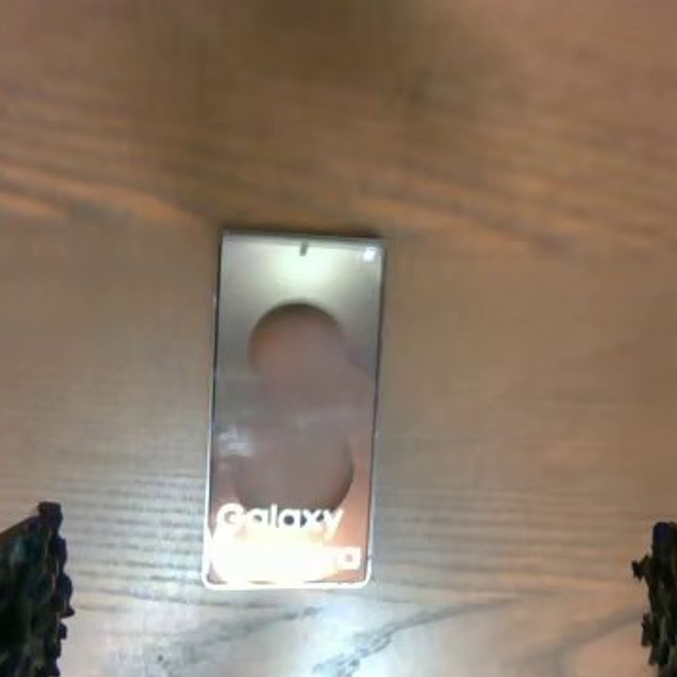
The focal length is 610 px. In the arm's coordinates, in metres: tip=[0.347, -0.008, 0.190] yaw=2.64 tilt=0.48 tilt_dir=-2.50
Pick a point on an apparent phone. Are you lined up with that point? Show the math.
Apparent phone: pixel (302, 281)
Going straight down, the gripper lands at: (284, 401)
Gap right in the image ≈ 0.008 m
Gap up in the image ≈ 0.056 m
Image right, in the arm's axes = (cos(yaw), sin(yaw)) = (cos(2.64), sin(2.64)) = (-0.877, 0.481)
Image up, in the arm's axes = (-sin(yaw), cos(yaw)) = (-0.481, -0.877)
Move = gap right × image right + gap up × image up = 0.008 × (-0.877, 0.481) + 0.056 × (-0.481, -0.877) = (-0.034, -0.045) m
Goal = tip + move = (0.347, -0.008) + (-0.034, -0.045) = (0.313, -0.053) m
Length of the move = √((-0.034)² + (-0.045)²) = 0.056 m
Lined up (within 0.02 m)? 0.056 ≥ 0.02, so no
